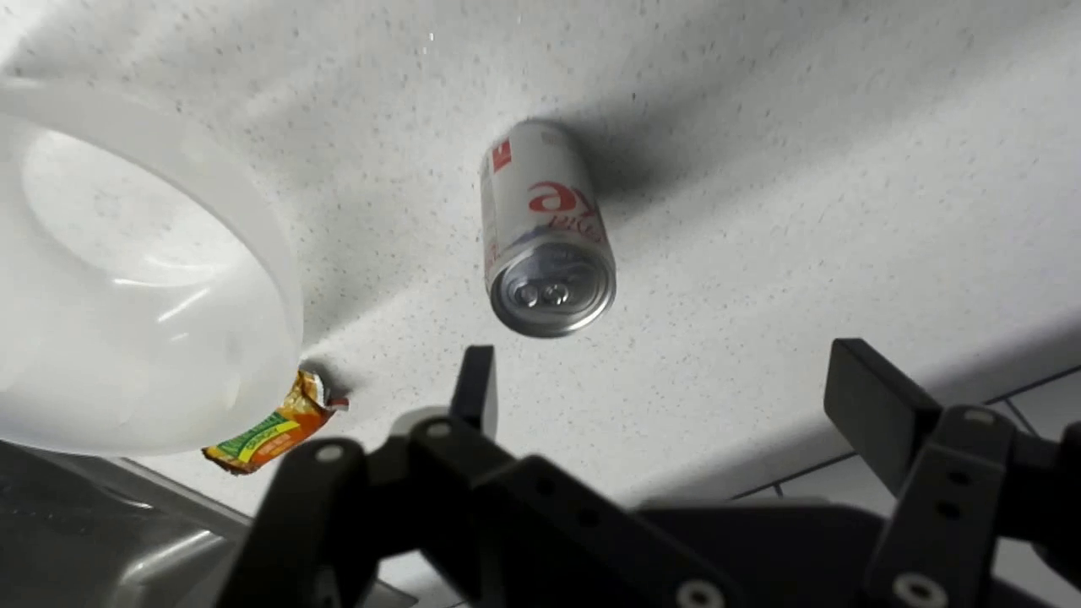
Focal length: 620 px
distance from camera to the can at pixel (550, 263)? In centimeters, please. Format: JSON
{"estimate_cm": 24.5}
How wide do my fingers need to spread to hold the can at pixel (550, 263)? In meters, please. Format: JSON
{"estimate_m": 0.052}
